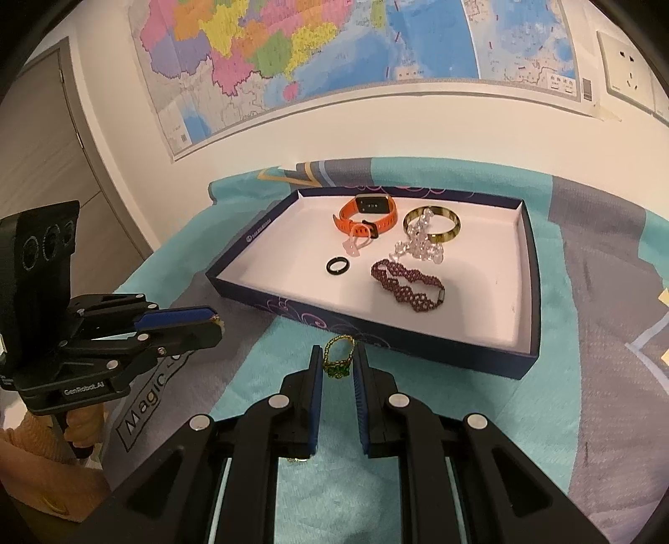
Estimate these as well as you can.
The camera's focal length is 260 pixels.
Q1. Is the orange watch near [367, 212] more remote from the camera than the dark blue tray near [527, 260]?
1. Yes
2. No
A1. 1.

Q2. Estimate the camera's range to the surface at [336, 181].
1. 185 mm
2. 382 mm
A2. 2.

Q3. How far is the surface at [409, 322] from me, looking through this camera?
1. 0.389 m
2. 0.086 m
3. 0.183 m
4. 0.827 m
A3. 3.

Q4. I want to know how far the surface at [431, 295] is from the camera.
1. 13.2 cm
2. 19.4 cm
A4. 2.

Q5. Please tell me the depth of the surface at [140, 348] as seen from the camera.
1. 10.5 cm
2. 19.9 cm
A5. 1.

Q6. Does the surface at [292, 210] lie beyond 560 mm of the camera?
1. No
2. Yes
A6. 1.

